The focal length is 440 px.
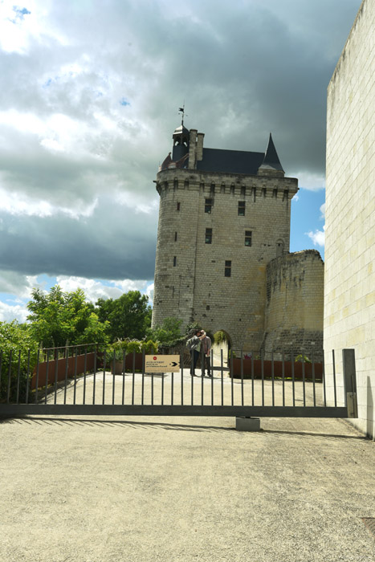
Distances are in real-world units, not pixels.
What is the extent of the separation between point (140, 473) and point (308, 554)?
6.93 feet

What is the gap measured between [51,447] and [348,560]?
386cm

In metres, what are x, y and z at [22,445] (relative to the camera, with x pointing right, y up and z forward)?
(-2.10, -2.08, 5.60)

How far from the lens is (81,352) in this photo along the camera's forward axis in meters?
17.0

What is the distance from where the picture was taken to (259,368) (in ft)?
60.4

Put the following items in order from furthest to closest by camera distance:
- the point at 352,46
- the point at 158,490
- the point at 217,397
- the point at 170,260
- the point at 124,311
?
the point at 124,311
the point at 170,260
the point at 217,397
the point at 352,46
the point at 158,490

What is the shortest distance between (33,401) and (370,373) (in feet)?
22.4

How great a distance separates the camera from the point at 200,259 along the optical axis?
37250 mm

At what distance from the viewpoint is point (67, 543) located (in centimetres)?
285

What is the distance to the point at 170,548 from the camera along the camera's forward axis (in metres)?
2.81

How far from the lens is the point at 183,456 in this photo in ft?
17.1

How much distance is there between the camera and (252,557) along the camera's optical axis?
8.94ft

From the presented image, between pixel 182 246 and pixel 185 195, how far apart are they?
14.9 ft

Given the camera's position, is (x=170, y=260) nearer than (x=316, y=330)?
No

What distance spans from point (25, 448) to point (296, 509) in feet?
11.3

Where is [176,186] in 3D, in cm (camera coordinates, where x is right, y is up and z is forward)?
(-96, 807, 3772)

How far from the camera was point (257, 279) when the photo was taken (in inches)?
1473

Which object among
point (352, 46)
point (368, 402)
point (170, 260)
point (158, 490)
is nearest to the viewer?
point (158, 490)

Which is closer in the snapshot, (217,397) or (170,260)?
(217,397)

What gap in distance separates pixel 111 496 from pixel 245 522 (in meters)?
1.18

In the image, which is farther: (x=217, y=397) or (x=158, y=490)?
(x=217, y=397)

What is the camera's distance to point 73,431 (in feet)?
21.5

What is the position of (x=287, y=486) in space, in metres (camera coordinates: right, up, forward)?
(0.95, -1.94, 4.17)
